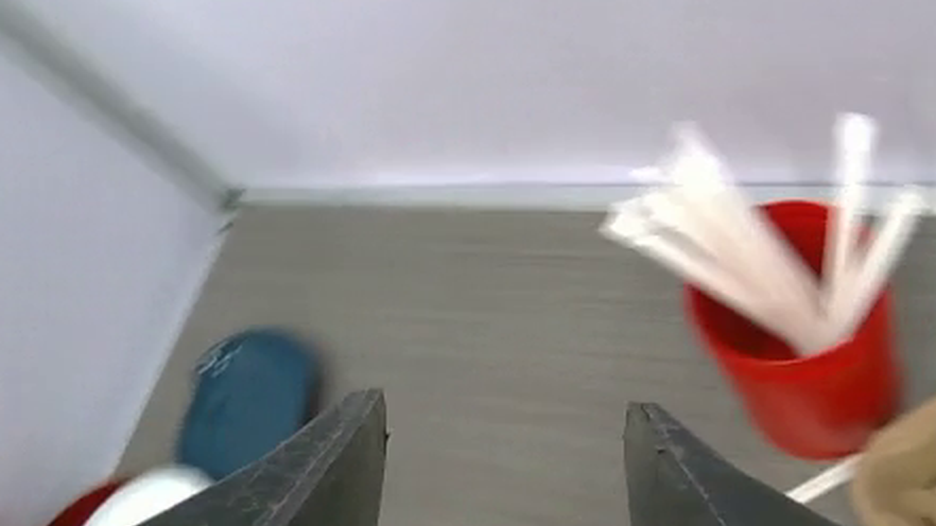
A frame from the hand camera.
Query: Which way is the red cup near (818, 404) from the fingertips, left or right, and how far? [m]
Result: right 0.176
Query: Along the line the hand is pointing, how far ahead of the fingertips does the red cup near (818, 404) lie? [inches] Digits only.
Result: 7.5
